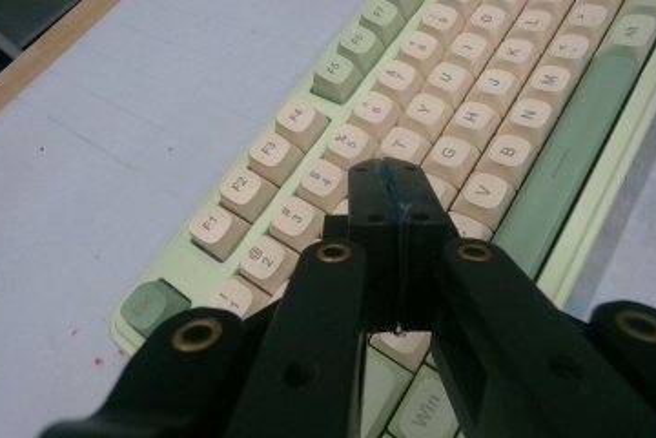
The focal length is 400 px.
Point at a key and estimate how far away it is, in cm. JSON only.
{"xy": [217, 227], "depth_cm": 15.2}
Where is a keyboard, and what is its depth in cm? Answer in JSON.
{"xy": [502, 92], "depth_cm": 15.8}
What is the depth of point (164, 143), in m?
0.238
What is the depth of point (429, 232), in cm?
8.7
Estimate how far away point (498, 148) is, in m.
0.147
